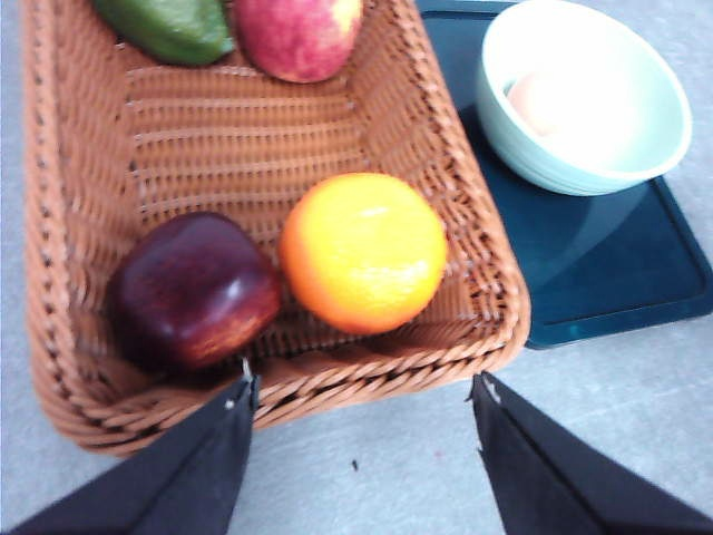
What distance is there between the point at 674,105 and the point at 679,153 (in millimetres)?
49

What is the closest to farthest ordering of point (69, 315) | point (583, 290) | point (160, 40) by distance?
point (69, 315) → point (160, 40) → point (583, 290)

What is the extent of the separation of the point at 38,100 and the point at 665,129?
1.149 ft

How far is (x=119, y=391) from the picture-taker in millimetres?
187

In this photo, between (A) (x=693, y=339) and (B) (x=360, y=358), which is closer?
(B) (x=360, y=358)

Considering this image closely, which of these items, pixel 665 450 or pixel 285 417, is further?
pixel 665 450

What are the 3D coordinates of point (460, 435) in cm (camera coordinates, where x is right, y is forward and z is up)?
(4.7, 26.4, -8.8)

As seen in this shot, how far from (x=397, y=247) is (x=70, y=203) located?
0.438 feet

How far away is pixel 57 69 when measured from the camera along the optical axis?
0.224 m

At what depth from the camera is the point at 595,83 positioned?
0.368 metres

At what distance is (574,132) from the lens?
366 mm

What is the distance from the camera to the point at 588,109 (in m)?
0.370

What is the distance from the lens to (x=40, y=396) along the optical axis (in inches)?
6.69

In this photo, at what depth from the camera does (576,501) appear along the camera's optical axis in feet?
0.251

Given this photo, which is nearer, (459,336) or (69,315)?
(69,315)

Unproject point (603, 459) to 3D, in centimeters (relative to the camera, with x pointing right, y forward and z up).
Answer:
(3.9, 8.6, -3.3)

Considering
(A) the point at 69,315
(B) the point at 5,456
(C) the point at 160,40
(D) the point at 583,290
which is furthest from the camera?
(D) the point at 583,290

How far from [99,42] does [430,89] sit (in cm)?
17.8

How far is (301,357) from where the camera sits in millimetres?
242

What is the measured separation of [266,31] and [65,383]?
7.75 inches

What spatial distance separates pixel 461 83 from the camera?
370mm

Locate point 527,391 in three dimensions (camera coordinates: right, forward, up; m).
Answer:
(0.088, 0.284, -0.070)

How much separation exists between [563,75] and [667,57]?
152 millimetres
